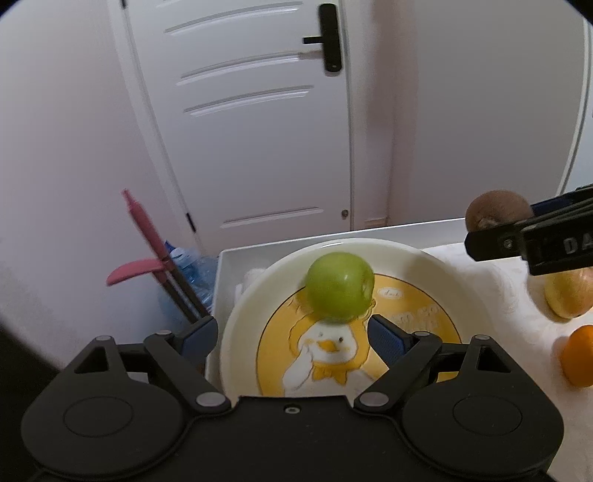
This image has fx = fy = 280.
Along the camera's viewing axis, the spot at (154, 177) is 100.5 cm out.
By my estimate, the spot at (153, 260) is 37.6 cm from the camera.
By my estimate, the spot at (127, 83) is 74.4 cm from the camera.
The straight-line distance between the spot at (153, 260) and the spot at (162, 233) is 77.1 cm.
Of the spot at (311, 94) and the spot at (162, 233), the shallower in depth is the spot at (311, 94).
Of the spot at (304, 407) and the spot at (261, 314), nearest the camera position is the spot at (304, 407).
